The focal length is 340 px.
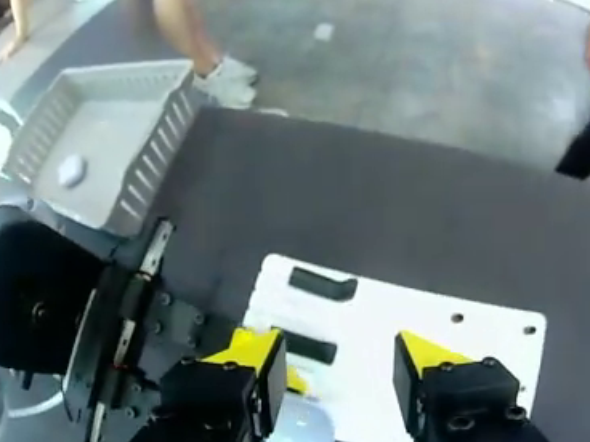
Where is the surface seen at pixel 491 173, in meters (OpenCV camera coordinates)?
(0.224, -0.055, 0.341)

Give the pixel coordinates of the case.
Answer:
(297, 428)

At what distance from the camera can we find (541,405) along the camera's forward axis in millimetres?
228

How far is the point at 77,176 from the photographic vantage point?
1.457 feet

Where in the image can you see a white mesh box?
(101,136)

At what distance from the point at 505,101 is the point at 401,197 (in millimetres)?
1289

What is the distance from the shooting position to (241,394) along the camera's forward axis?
8.8 centimetres

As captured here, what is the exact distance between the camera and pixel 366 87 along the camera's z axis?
54.24 inches

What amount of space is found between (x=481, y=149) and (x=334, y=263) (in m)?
1.104

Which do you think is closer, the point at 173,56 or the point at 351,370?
the point at 351,370

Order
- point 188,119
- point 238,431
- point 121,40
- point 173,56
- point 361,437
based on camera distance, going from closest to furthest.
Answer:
point 238,431 < point 361,437 < point 188,119 < point 121,40 < point 173,56

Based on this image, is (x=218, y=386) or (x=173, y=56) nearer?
(x=218, y=386)

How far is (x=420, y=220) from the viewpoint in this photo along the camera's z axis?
13.22 inches

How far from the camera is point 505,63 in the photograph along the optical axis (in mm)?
1316

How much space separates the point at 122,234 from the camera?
0.361m

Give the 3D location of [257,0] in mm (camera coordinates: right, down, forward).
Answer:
(-304, -1421, 1873)

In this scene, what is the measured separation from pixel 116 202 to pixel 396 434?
0.362 m

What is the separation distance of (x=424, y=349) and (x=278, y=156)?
32.4 cm

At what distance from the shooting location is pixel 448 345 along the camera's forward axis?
27.5 cm
